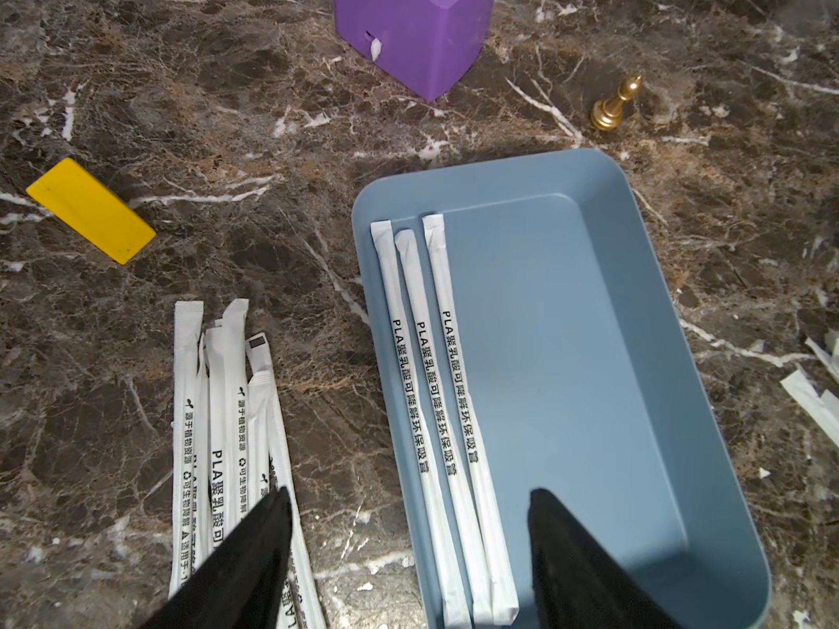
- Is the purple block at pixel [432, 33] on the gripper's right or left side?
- Looks like right.
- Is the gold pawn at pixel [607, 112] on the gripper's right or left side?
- Looks like right.
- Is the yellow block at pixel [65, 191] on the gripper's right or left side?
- Looks like left.
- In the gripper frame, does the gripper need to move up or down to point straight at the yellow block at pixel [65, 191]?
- Go up.
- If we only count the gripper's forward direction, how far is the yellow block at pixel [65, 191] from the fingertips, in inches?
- Approx. 5.9 in.
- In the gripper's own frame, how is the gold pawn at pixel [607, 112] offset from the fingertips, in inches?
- It's 6.5 in to the right, 3.5 in up and 10.1 in forward in the gripper's frame.
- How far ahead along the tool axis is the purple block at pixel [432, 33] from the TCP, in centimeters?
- Estimated 22.7 cm.
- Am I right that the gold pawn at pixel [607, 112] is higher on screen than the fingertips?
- Yep.
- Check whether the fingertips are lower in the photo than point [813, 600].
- Nope.
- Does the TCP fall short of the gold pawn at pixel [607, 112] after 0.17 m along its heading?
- Yep.
